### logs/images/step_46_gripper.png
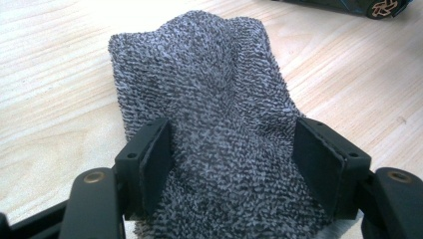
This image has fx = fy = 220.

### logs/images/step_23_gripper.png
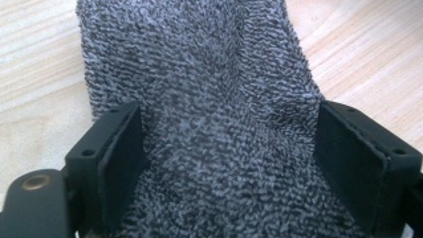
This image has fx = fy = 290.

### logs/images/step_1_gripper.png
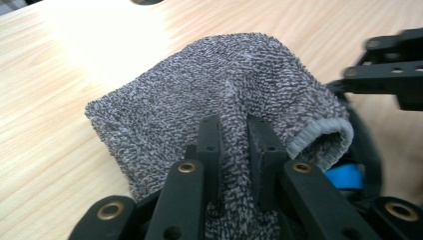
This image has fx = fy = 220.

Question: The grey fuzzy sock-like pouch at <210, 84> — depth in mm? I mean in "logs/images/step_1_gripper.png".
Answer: 115 millimetres

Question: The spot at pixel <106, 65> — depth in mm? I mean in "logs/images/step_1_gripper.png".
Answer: 207 millimetres

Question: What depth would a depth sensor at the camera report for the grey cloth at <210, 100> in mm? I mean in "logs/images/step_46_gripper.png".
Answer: 96 millimetres

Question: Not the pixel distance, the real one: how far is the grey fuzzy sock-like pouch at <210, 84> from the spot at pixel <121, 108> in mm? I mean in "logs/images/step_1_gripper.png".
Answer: 49 millimetres

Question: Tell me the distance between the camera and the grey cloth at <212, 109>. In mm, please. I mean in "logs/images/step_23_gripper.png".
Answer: 100 millimetres

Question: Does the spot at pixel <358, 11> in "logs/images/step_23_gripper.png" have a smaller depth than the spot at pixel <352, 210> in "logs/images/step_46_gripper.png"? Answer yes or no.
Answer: No

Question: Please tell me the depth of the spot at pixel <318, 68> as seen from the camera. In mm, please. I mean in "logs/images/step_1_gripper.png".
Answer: 203 millimetres

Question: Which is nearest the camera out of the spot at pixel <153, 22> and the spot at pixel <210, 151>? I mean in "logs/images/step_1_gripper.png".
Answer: The spot at pixel <210, 151>

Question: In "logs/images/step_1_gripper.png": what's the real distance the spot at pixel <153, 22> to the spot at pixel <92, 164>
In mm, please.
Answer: 170 millimetres

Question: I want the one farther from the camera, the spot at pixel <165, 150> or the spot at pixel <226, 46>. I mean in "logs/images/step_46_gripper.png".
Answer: The spot at pixel <226, 46>

